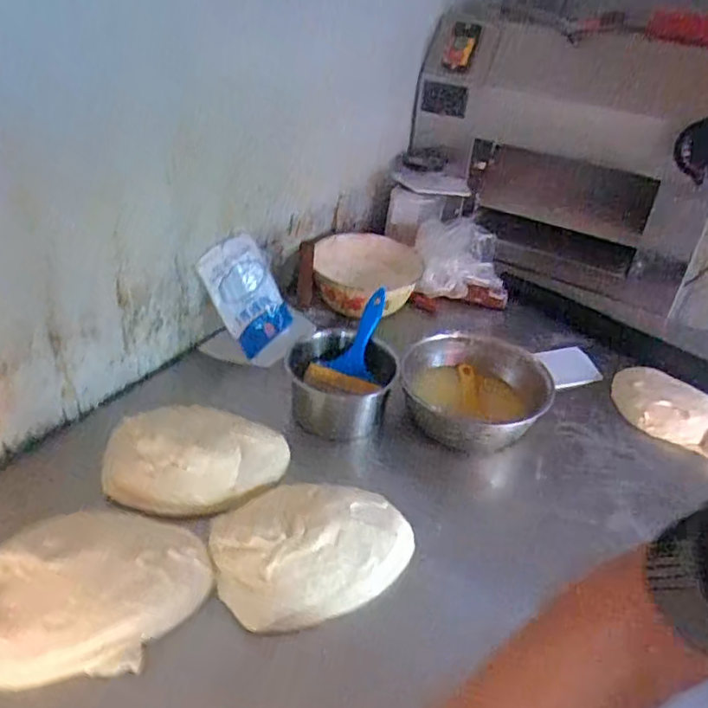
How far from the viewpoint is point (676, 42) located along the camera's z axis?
850mm

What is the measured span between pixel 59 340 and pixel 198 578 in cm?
33.3

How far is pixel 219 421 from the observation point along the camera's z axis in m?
0.719

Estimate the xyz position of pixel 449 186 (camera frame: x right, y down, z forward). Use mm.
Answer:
(176, -309, 1106)

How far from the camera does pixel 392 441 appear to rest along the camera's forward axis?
31.63 inches

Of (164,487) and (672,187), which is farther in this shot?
(672,187)

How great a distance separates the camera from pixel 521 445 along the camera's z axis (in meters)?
0.803

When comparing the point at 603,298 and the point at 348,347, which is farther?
the point at 603,298

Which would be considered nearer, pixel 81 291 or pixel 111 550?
pixel 111 550

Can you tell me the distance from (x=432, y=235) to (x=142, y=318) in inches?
20.66

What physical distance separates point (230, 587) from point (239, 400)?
14.51 inches

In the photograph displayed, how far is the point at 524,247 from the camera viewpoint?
1.221 metres

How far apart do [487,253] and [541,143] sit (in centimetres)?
39.6

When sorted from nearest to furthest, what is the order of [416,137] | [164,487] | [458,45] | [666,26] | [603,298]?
[164,487] < [666,26] < [458,45] < [603,298] < [416,137]

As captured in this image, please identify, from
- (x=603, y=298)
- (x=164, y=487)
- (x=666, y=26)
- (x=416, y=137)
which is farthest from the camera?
(x=416, y=137)

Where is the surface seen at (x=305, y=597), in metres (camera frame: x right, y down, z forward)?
(-0.047, 0.237, 0.584)

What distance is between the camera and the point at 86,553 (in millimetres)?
565

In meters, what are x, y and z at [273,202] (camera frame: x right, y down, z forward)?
(-0.128, -0.239, 0.948)

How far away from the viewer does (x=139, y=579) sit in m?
0.569

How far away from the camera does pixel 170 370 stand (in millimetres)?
893

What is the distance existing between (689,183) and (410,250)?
1.625ft

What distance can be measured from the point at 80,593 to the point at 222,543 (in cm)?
13.4

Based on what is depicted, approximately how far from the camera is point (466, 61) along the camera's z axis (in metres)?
1.056
